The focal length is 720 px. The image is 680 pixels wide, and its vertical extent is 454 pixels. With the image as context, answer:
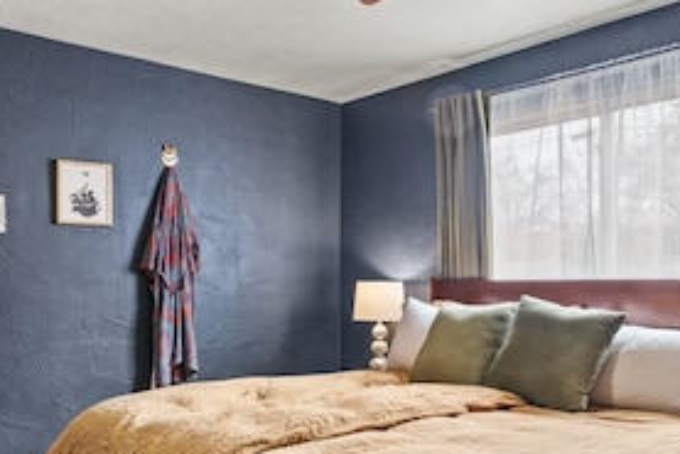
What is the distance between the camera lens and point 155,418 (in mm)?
2306

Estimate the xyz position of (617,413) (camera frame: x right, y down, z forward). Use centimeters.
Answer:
(101, 68, 255)

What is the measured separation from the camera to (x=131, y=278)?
13.7ft

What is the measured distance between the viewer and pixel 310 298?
5.02 meters

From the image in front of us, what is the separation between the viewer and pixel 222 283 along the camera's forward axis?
4560 millimetres

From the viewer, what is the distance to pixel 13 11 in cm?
358

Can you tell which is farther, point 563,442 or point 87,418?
point 87,418

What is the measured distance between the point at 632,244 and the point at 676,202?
0.27 meters

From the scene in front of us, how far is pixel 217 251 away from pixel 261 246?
1.10 feet

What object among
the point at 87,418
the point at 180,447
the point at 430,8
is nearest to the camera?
the point at 180,447

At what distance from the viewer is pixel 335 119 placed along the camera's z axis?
5.24 metres

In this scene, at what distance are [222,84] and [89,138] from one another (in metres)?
0.95

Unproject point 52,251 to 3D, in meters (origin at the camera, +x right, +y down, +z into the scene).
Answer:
(-1.53, 0.14, 3.92)

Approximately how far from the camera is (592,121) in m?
3.58

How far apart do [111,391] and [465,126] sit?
8.23ft

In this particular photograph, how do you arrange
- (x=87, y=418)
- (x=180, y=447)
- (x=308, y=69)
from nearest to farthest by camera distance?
(x=180, y=447), (x=87, y=418), (x=308, y=69)

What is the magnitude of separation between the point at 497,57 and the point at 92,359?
282 cm

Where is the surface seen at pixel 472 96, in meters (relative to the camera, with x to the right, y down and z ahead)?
(0.76, -0.73, 4.17)

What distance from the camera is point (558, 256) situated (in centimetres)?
369

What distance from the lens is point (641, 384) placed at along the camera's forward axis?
8.57 ft

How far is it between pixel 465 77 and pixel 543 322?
1.93m

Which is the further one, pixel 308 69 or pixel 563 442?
pixel 308 69

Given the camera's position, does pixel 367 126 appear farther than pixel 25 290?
Yes
